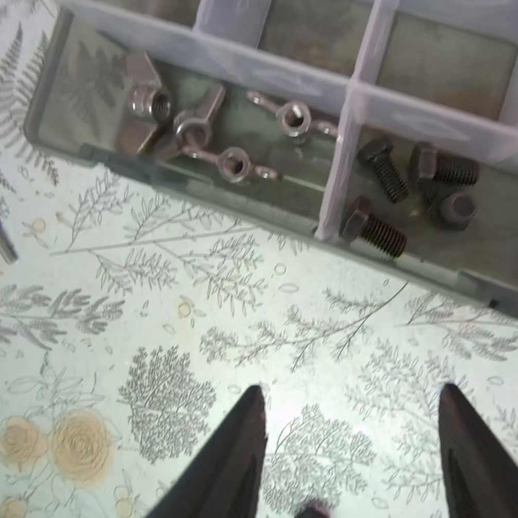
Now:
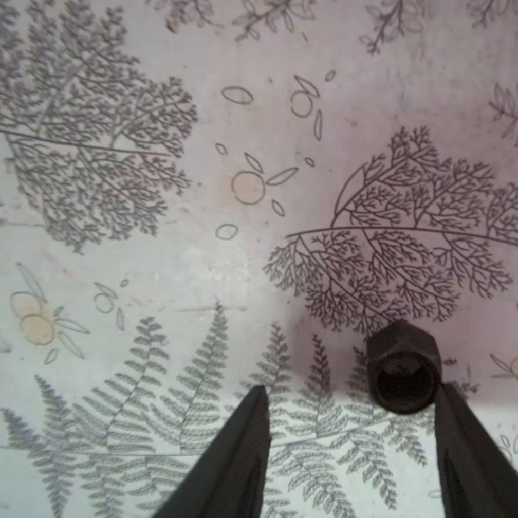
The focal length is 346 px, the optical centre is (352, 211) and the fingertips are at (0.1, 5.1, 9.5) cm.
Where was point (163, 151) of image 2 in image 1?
[199, 414]
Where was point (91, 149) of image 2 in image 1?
[167, 413]
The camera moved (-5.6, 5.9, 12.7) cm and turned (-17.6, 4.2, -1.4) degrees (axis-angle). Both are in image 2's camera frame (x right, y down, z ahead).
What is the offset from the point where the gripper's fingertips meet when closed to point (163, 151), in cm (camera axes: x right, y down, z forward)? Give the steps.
Same point in image 1: (199, 414)
Lens distortion: small, but non-square pixels can throw off triangulation
Depth by eye ≈ 9.5 cm
Right of the camera = (x - centre x) · depth / focal length = (163 - 352) · 9.5 / 346 = -5.2 cm
Down from the camera = (y - centre y) · depth / focal length = (151 - 211) · 9.5 / 346 = -1.6 cm
From the fingertips = (right, down, depth) - fingertips = (-5.2, -1.6, 9.5) - (0.1, 5.1, 9.5) = (-5.3, -6.7, 0.0) cm
Between the fingers? no
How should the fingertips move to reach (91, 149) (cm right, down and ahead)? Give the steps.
Same point in image 1: (167, 413)
Lens distortion: small, but non-square pixels can throw off triangulation
Depth by eye ≈ 9.5 cm
Right of the camera = (x - centre x) · depth / focal length = (91 - 352) · 9.5 / 346 = -7.2 cm
Down from the camera = (y - centre y) · depth / focal length = (149 - 211) · 9.5 / 346 = -1.7 cm
From the fingertips = (right, down, depth) - fingertips = (-7.2, -1.7, 9.5) - (0.1, 5.1, 9.5) = (-7.3, -6.8, 0.0) cm
Between the fingers? no
